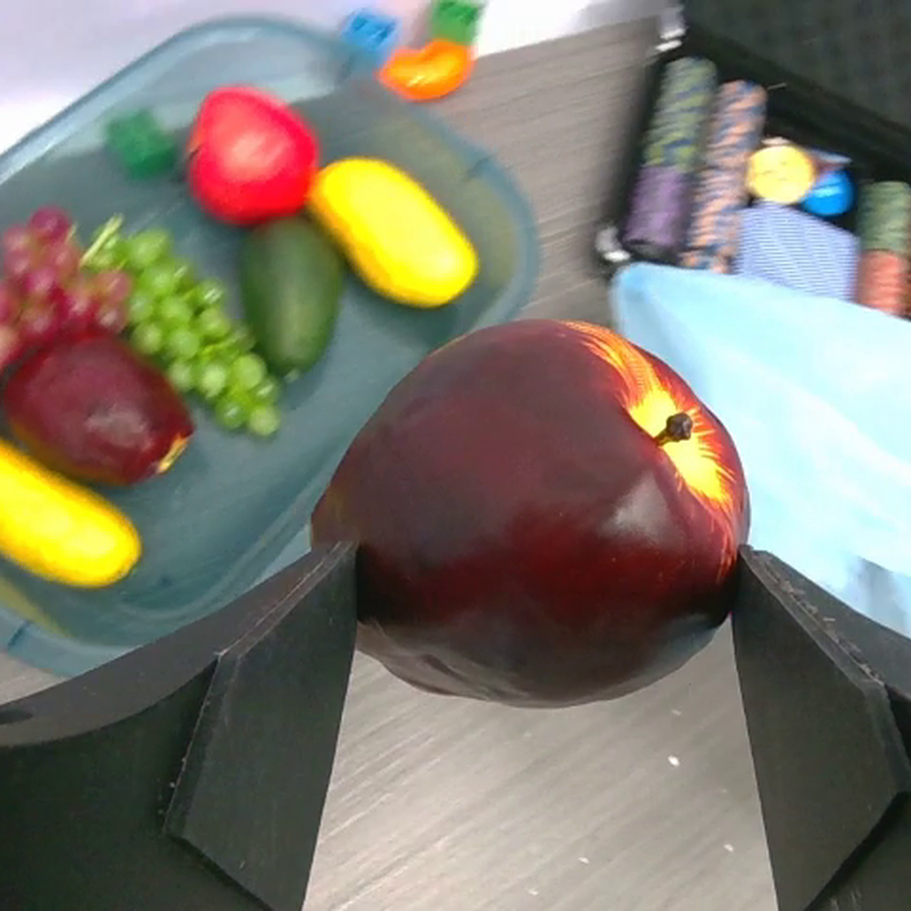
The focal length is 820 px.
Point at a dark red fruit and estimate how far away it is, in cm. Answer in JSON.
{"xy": [539, 498], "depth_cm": 12.4}
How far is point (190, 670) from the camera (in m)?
0.086
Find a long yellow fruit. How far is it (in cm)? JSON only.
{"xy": [48, 522], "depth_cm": 40.7}
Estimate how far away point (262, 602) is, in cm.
11.0
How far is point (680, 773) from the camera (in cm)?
51.4
